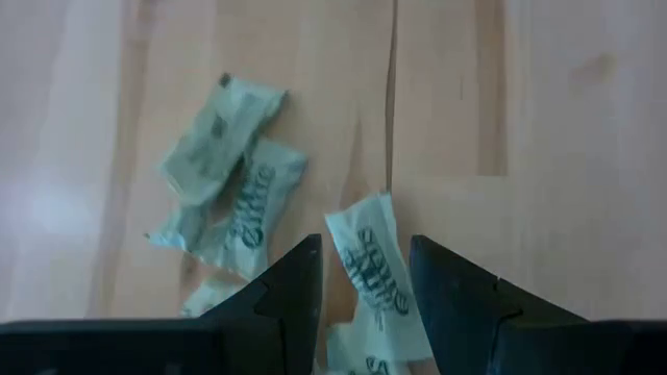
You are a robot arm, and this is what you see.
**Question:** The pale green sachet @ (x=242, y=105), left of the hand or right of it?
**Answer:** Left.

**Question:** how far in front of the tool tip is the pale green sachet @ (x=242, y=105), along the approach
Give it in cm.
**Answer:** 5.3 centimeters.

